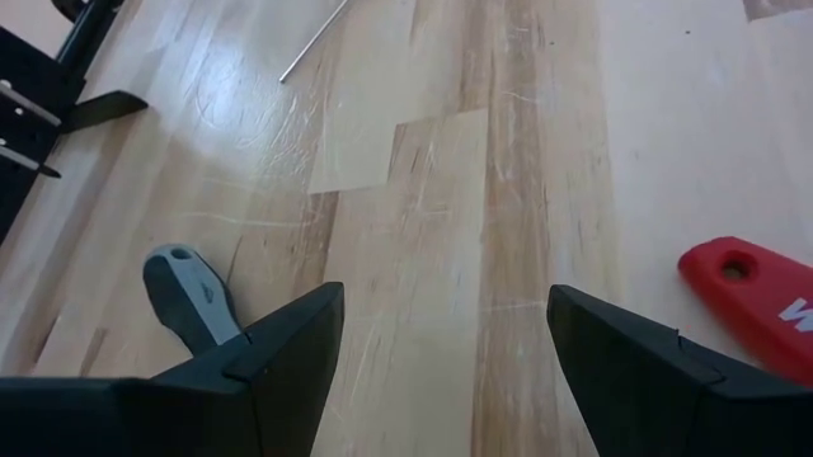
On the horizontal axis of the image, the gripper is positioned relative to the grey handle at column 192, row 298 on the right.
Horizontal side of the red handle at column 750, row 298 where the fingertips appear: left
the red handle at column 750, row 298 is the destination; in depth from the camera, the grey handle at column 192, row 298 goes closer
